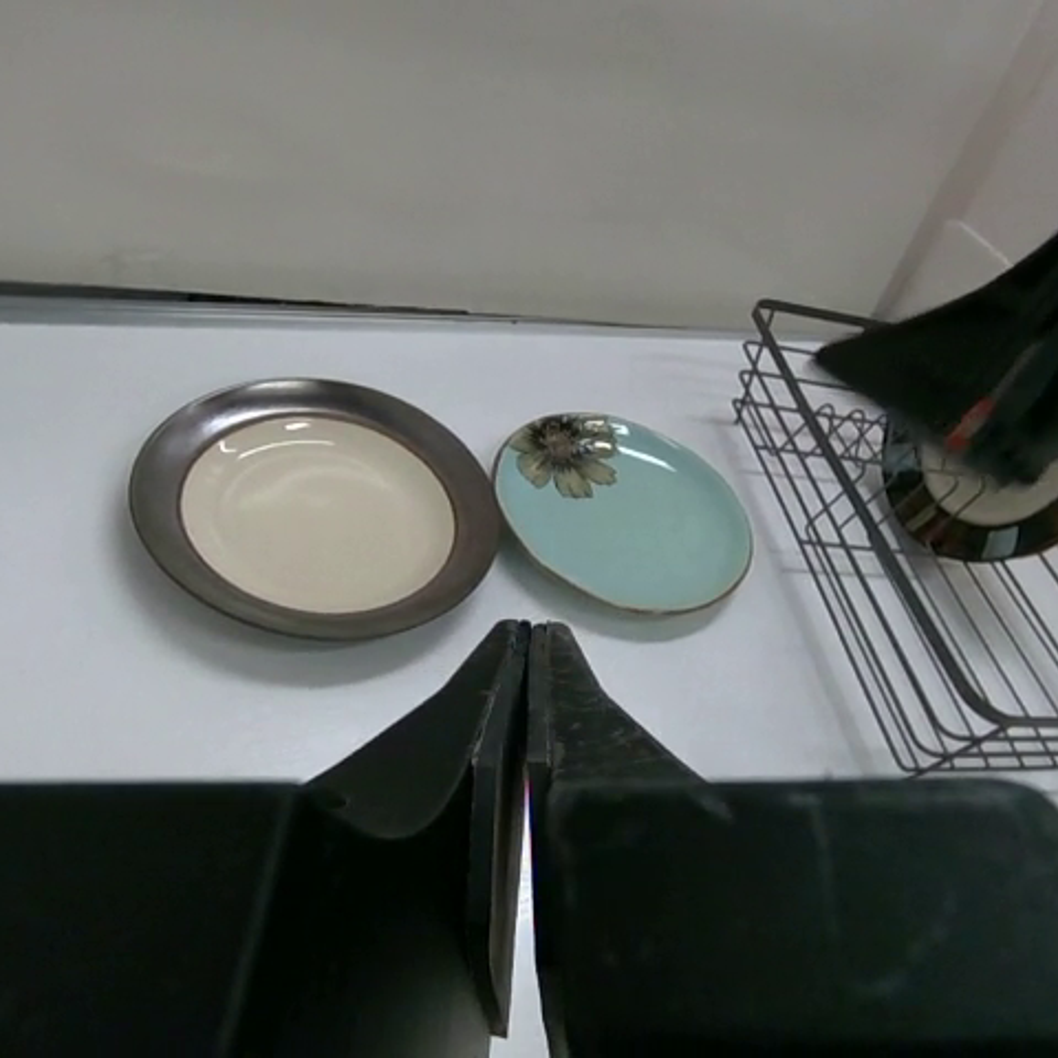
(1) If a slot were just wide enough for the flower at (563, 446) to pass through, could the pale teal plate at (611, 505) pass through it too?
Solution: no
(2) To centre the rack at (992, 666) by extending the frame, which side should I extend, right or left?
Solution: right
(3) Could the robot's hand less easily wrap fully around the pale teal plate at (611, 505) than around the flower at (563, 446)?
Solution: yes
